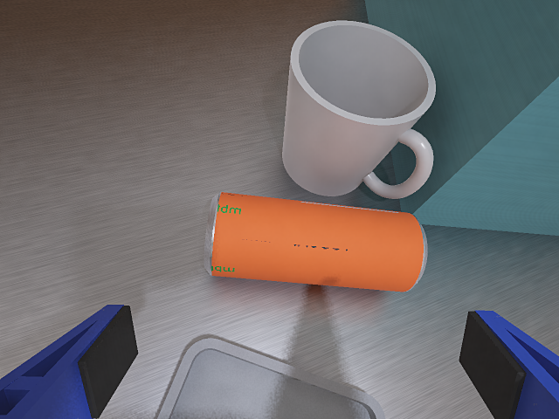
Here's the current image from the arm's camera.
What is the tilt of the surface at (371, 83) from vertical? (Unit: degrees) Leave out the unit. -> 5
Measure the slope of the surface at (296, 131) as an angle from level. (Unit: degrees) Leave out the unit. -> 84
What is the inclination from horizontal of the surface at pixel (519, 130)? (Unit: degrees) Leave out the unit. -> 90
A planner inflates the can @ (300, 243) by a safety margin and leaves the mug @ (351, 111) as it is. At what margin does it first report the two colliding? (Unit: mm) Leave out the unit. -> 12
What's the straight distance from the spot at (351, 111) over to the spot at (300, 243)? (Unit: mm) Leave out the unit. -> 143
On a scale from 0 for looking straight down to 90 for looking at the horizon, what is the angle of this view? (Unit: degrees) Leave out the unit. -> 29
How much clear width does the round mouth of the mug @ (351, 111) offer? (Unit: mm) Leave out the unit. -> 82
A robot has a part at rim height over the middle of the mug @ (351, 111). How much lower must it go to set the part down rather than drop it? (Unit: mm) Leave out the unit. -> 89
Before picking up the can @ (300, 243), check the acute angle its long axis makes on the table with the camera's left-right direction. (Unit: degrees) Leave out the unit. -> 3
